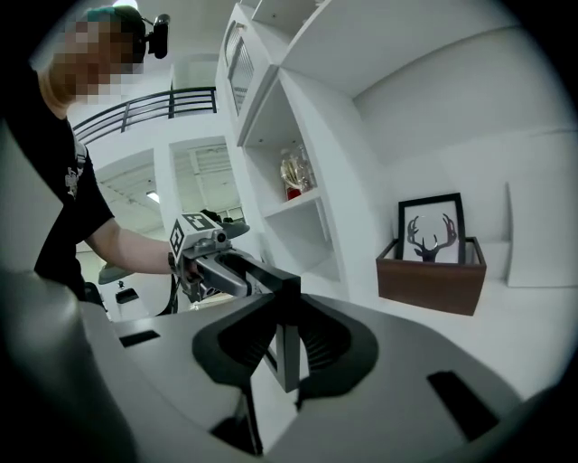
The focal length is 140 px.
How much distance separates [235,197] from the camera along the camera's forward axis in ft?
12.123

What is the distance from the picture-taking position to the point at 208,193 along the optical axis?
321.6 centimetres

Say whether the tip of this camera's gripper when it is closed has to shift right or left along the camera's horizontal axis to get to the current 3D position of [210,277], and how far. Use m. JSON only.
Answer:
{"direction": "left", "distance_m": 0.108}

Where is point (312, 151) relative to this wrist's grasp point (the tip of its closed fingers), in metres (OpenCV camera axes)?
(0.041, -0.165, 0.078)

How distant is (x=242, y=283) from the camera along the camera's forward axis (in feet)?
0.548

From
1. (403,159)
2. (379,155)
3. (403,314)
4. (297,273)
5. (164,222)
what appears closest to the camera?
(403,314)

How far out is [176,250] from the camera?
0.642 feet

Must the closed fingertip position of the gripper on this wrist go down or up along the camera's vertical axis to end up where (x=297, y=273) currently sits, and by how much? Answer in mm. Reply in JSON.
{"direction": "down", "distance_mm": 111}

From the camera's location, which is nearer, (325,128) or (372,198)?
(325,128)

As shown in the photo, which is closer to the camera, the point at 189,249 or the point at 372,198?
the point at 189,249

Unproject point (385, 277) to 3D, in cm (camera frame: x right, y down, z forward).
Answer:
(19.5, 10.1, 23.6)

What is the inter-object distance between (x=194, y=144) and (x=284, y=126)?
199.6cm

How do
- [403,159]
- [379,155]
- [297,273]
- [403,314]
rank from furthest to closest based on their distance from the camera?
[297,273]
[379,155]
[403,159]
[403,314]

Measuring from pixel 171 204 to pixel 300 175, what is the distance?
1.776 metres

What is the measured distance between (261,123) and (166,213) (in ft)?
5.472

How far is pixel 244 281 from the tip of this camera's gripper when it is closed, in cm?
8.7

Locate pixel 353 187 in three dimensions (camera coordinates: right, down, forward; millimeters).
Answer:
(112, -70, 222)

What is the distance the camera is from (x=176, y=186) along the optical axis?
142.1 centimetres

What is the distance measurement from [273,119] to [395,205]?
39.2 centimetres

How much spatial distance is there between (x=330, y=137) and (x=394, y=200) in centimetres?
24.1

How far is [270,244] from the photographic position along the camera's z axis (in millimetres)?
438

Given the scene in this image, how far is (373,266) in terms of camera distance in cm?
24.6

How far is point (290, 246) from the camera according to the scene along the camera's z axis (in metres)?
0.461

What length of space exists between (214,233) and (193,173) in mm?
3207

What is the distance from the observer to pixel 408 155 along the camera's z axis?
0.239m

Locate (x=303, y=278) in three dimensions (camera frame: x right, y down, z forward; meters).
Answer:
(0.048, 0.172, 0.446)

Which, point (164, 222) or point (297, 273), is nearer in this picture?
point (297, 273)
